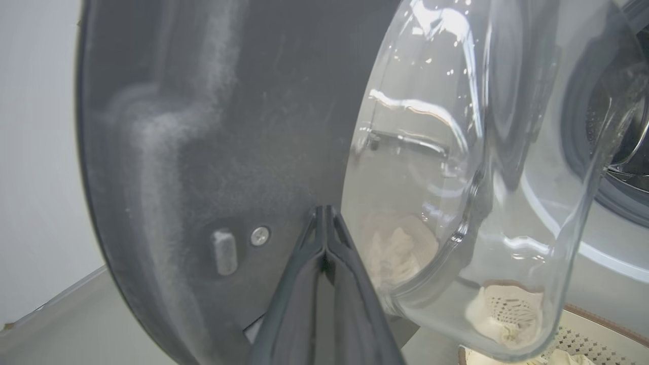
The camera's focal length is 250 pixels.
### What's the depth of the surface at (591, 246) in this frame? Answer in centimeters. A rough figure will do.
37 cm

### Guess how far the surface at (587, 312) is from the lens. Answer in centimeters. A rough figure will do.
38 cm

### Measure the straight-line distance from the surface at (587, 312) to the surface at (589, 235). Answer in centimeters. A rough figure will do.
13 cm

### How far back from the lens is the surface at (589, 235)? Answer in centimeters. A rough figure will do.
37 cm

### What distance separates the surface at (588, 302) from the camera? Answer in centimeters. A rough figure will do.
39 cm

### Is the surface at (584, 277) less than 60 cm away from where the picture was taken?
yes

